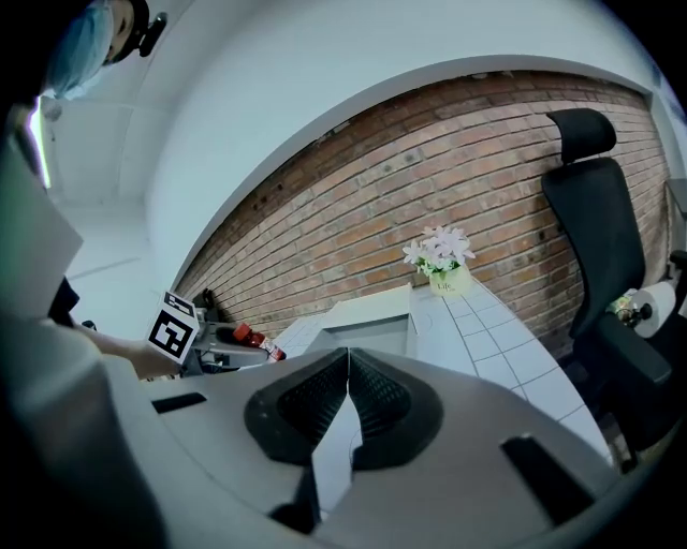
- Of the spot at (425, 377) and the spot at (317, 270), which lies nearer to the camera? Reply in plain English.
- Between the spot at (425, 377) and the spot at (317, 270), the lens is nearest to the spot at (425, 377).
- How far back is the spot at (276, 306) relative to the spot at (450, 178), as seen by the camera, in centimeters? Roughly is fine. Reply in plain English.
- Subtracting the depth of the spot at (450, 178) from that of the spot at (276, 306) gives 43 centimeters.
- The spot at (231, 296) is how far from the camera, in centimeters? Roughly is fine. Reply in plain English.
- In this image, the depth of the spot at (231, 296) is roughly 104 centimeters.
- Depth reading at the spot at (300, 359), in centimeters? Roughly is fine. Reply in plain English.
- In camera coordinates, the spot at (300, 359) has a depth of 9 centimeters.
- Report the depth value at the spot at (290, 159). I need it in centimeters. Roughly is fine. Reply in plain English.
- Looking through the camera, the spot at (290, 159) is about 61 centimeters away.
- If you stretched a string from the spot at (450, 178) straight to the spot at (317, 270), how long would it be, in centimeters? Roughly is fine. Reply in plain English.
- The direct distance between the spot at (450, 178) and the spot at (317, 270) works out to 63 centimeters.
- How far is the spot at (290, 159) away from the spot at (276, 306), in centimeters? Roughly is fine. Reply in plain English.
- Measured point to point, the spot at (290, 159) and the spot at (276, 306) are 76 centimeters apart.
